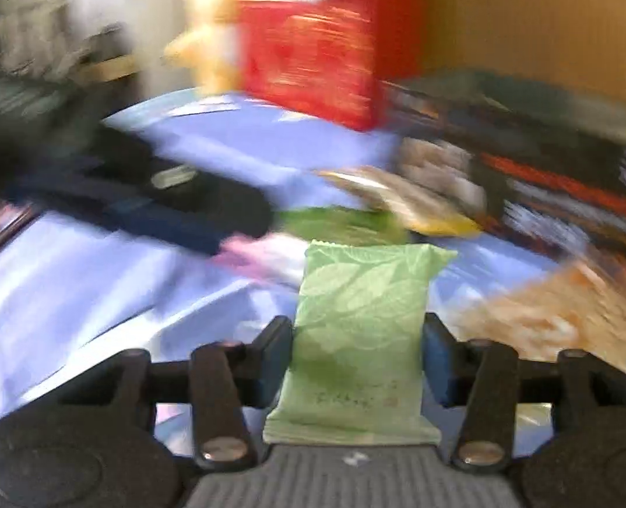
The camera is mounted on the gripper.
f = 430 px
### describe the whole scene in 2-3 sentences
A black gripper is in the foreground with a pale green wrapped packet between its fingers. Behind it is a surface covered in blue-purple cloth, with assorted packets, a red box or bag and a dark printed box. Another dark mechanical-looking object reaches in from the left, and the background is motion-blurred.

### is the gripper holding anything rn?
Yes, it's holding a small light green packet with a faint leaf print.

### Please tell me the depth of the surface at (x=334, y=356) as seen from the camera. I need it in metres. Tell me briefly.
Depth: 0.131 metres.

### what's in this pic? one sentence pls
A wrist-camera view of black gripper fingers around a small light green packet, with a blurry table of other packets and boxes on a blue-purple cloth behind it.

